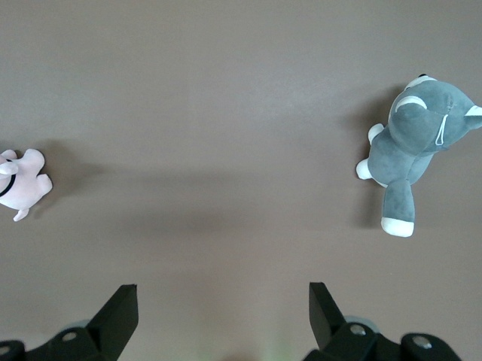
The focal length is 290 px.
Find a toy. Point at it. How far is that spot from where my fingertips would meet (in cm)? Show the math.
Where the fingertips would meet: at (223, 287), depth ~ 16.4 cm
Toy: at (24, 187), depth ~ 55.5 cm
Forward = object depth - fingertip depth = 55.5 - 16.4 = 39.1 cm
Right of the fingertips ~ -40.9 cm
Down from the fingertips ~ -4.8 cm
Straight-line distance = sqrt(forward**2 + right**2 + down**2) = sqrt(39.1**2 + (-40.9)**2 + (-4.8)**2) = 56.8 cm
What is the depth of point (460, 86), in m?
0.557
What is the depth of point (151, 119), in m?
0.588
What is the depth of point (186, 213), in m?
0.622
